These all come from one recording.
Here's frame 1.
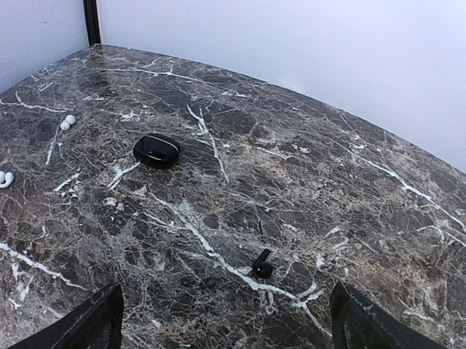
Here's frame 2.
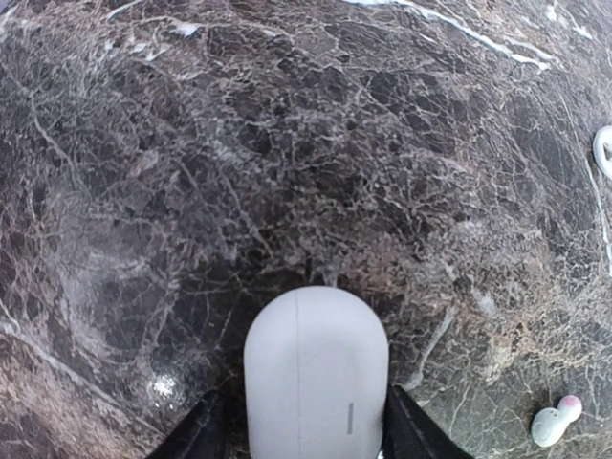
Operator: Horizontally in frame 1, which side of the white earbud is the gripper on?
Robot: right
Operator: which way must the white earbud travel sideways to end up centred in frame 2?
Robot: left
